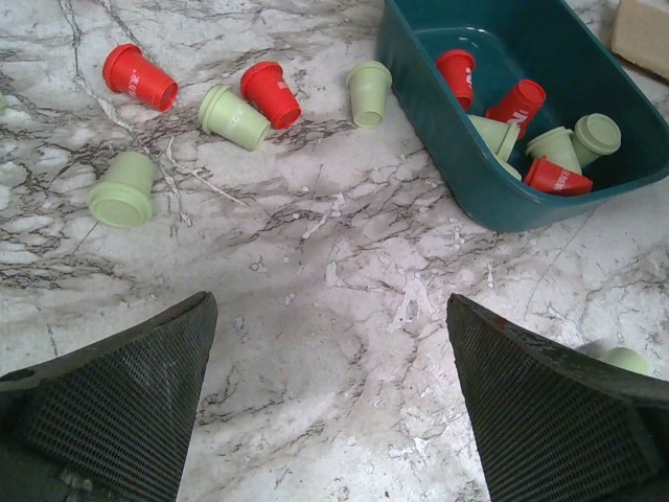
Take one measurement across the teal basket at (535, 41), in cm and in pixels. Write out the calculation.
Physical size ≈ 16.6 cm
Edges: (425, 145), (601, 45)
Size in pixels = √((601 − 425)² + (145 − 45)²) = 202 px
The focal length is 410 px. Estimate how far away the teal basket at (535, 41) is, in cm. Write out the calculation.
Depth = focal length × physical size ÷ size in pixels = 410 × 16.6 ÷ 202 = 33.7 cm
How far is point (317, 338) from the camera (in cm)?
25.2
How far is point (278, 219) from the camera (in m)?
0.283
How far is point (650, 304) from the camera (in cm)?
30.7
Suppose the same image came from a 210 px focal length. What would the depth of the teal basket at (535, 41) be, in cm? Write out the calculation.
Depth = focal length × physical size ÷ size in pixels = 210 × 16.6 ÷ 202 = 17.3 cm
